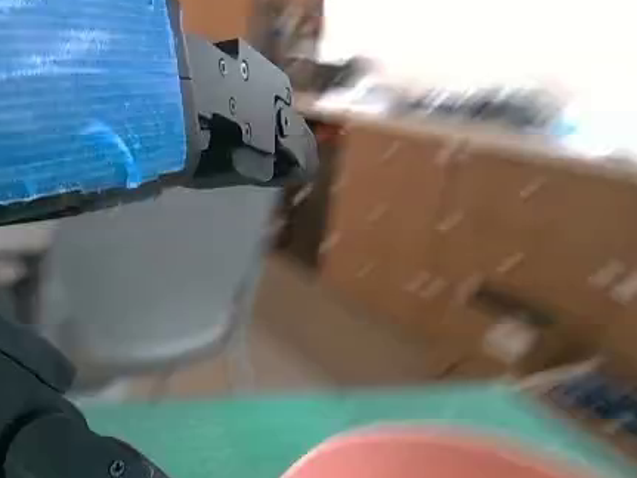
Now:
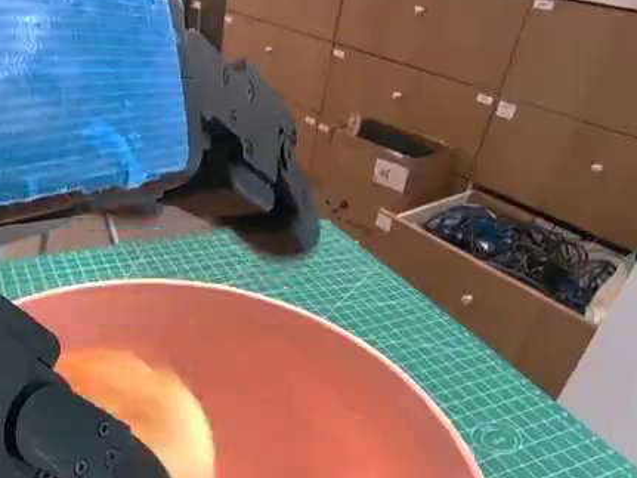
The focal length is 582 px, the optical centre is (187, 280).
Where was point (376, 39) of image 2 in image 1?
[483, 216]
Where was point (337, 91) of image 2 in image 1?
[444, 261]
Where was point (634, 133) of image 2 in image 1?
out of view
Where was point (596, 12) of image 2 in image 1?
out of view
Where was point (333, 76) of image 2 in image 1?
[439, 247]
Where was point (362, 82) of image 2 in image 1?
[470, 254]
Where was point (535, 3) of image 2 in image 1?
out of view
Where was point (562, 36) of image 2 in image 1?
out of view
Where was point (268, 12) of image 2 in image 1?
[374, 188]
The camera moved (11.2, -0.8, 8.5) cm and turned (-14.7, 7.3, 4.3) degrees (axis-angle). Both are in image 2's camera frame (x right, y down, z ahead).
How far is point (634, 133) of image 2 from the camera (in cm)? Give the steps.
Same point in image 1: out of view, so can't triangulate
Depth ≈ 141.7 cm
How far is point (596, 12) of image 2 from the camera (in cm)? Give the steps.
Same point in image 1: out of view, so can't triangulate
Depth ≈ 141.2 cm
